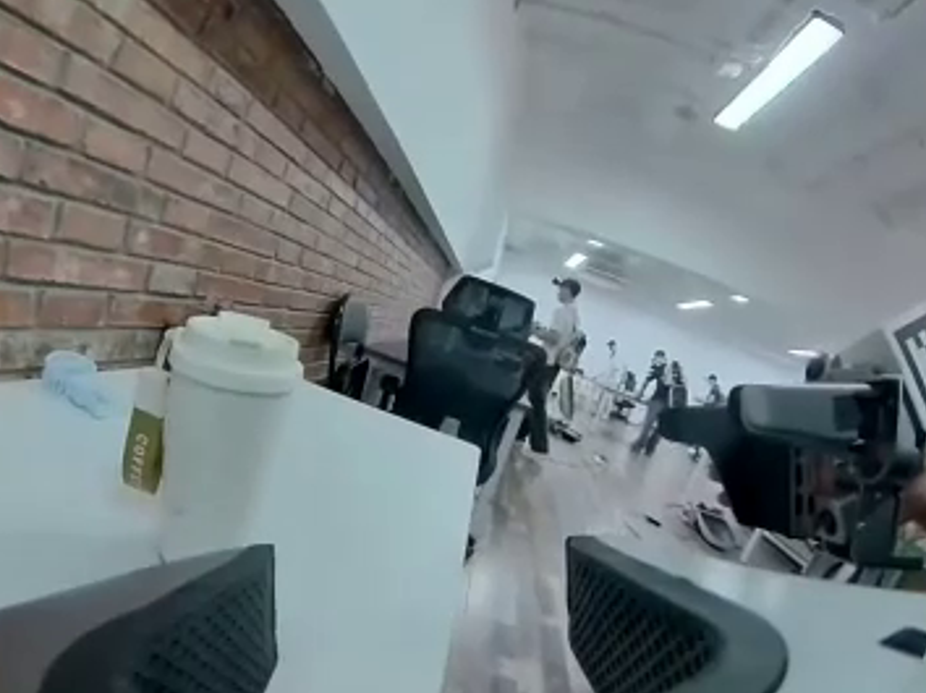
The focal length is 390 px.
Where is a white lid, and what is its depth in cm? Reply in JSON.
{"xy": [226, 351], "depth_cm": 21.7}
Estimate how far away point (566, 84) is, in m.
2.604
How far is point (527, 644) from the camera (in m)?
1.178
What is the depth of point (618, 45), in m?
1.980
